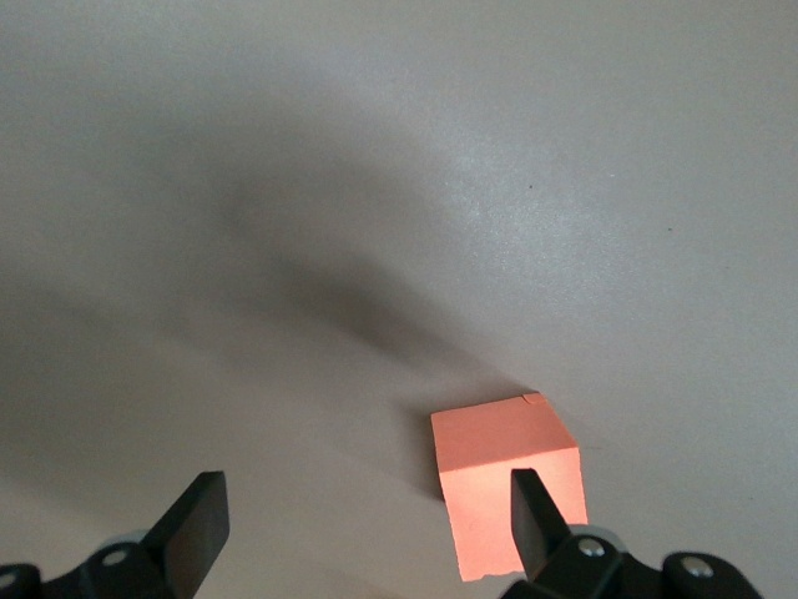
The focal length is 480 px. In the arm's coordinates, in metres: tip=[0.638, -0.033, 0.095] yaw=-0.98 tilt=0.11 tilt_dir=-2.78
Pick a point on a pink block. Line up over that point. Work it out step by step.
Pink block: at (489, 439)
Going straight down, the gripper lands at: (384, 371)
Offset right in the image ≈ 0.052 m
Offset up in the image ≈ -0.020 m
Image right, in the arm's axes = (cos(yaw), sin(yaw)) = (cos(-0.98), sin(-0.98)) = (0.557, -0.830)
Image up, in the arm's axes = (-sin(yaw), cos(yaw)) = (0.830, 0.557)
Move = offset right × image right + offset up × image up = 0.052 × (0.557, -0.830) + (-0.020) × (0.830, 0.557) = (0.012, -0.054) m
Target = tip + move = (0.638, -0.033) + (0.012, -0.054) = (0.650, -0.087) m
Distance to move = √(0.012² + (-0.054)²) = 0.055 m
Lined up before the move (within 0.02 m)? 0.055 ≥ 0.02, so no
